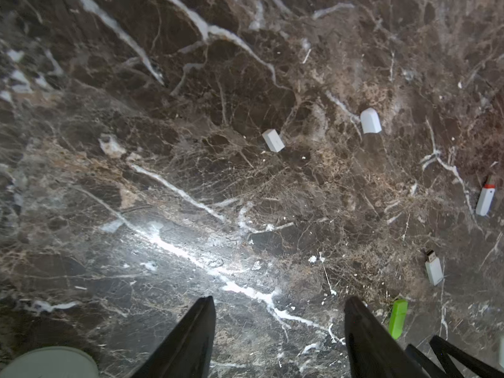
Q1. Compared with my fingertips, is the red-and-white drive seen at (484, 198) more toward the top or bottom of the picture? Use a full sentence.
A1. The red-and-white drive seen at (484, 198) is closer to the top edge than the fingertips.

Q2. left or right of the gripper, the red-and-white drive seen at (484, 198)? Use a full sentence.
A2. In this image, the red-and-white drive seen at (484, 198) sits on the gripper's right.

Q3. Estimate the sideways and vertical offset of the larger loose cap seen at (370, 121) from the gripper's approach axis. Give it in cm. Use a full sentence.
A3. It's 8.8 cm to the right and 5.1 cm up in the gripper's frame.

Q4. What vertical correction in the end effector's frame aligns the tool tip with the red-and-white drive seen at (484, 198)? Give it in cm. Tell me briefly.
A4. Shift 5.8 cm down.

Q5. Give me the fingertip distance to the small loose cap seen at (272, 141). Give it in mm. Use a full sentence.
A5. The gap from the gripper tips to the small loose cap seen at (272, 141) is around 113 mm.

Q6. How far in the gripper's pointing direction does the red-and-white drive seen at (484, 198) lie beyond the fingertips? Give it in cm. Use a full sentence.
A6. Along the gripper's pointing direction, the red-and-white drive seen at (484, 198) lies ahead of the fingertips by 19.9 cm.

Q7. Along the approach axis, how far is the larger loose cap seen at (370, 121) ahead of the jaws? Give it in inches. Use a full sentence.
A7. The fingertips would draw level with the larger loose cap seen at (370, 121) after a forward move of 5.6 in.

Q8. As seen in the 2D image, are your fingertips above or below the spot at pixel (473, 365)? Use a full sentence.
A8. In the 2D image, the fingertips are above the spot at pixel (473, 365).

